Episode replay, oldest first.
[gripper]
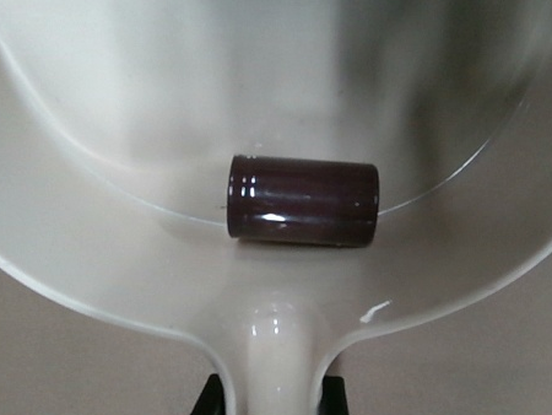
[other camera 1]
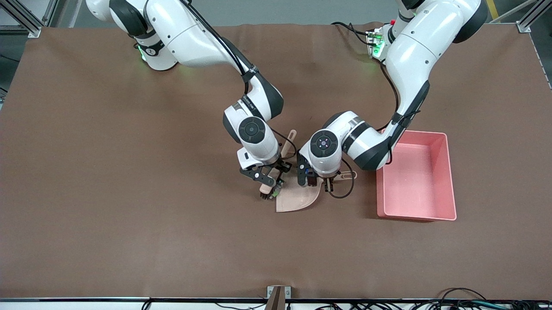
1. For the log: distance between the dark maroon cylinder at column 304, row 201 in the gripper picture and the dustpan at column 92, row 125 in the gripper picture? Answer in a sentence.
The distance is about 0.084 m.
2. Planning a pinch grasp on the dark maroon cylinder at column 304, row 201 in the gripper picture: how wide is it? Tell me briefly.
Just about 0.030 m.
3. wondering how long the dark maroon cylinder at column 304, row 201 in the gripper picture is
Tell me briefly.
Maybe 0.051 m.
